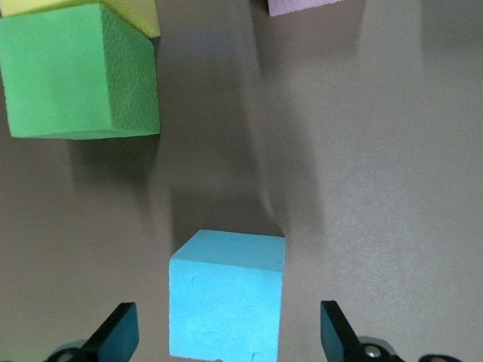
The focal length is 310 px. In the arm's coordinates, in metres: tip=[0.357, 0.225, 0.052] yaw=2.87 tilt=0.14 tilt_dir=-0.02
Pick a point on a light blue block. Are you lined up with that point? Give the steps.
Light blue block: pixel (226, 274)
Where the gripper would land: (230, 303)
Gap right in the picture ≈ -0.002 m
Gap up in the picture ≈ 0.016 m
Picture right, in the arm's axes = (cos(yaw), sin(yaw)) = (cos(2.87), sin(2.87)) = (-0.963, 0.268)
Picture up, in the arm's axes = (-sin(yaw), cos(yaw)) = (-0.268, -0.963)
Move = gap right * picture right + gap up * picture up = -0.002 * (-0.963, 0.268) + 0.016 * (-0.268, -0.963) = (-0.002, -0.016) m
Goal = tip + move = (0.357, 0.225) + (-0.002, -0.016) = (0.355, 0.209) m
Distance to move = sqrt((-0.002)^2 + (-0.016)^2) = 0.016 m
Lined up (within 0.02 m)? 0.016 < 0.02, so yes
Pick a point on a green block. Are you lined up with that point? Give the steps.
Green block: pixel (77, 67)
Where the gripper would land: (230, 303)
Gap right in the picture ≈ -0.075 m
Gap up in the picture ≈ 0.123 m
Picture right, in the arm's axes = (cos(yaw), sin(yaw)) = (cos(2.87), sin(2.87)) = (-0.963, 0.268)
Picture up, in the arm's axes = (-sin(yaw), cos(yaw)) = (-0.268, -0.963)
Move = gap right * picture right + gap up * picture up = -0.075 * (-0.963, 0.268) + 0.123 * (-0.268, -0.963) = (0.039, -0.139) m
Goal = tip + move = (0.357, 0.225) + (0.039, -0.139) = (0.396, 0.086) m
Distance to move = sqrt(0.039^2 + (-0.139)^2) = 0.144 m
Lined up (within 0.02 m)? 0.144 >= 0.02, so no
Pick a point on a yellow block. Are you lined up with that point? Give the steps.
Yellow block: pixel (138, 12)
Where the gripper would land: (230, 303)
Gap right in the picture ≈ -0.057 m
Gap up in the picture ≈ 0.162 m
Picture right, in the arm's axes = (cos(yaw), sin(yaw)) = (cos(2.87), sin(2.87)) = (-0.963, 0.268)
Picture up, in the arm's axes = (-sin(yaw), cos(yaw)) = (-0.268, -0.963)
Move = gap right * picture right + gap up * picture up = -0.057 * (-0.963, 0.268) + 0.162 * (-0.268, -0.963) = (0.011, -0.171) m
Goal = tip + move = (0.357, 0.225) + (0.011, -0.171) = (0.368, 0.054) m
Distance to move = sqrt(0.011^2 + (-0.171)^2) = 0.171 m
Lined up (within 0.02 m)? 0.171 >= 0.02, so no
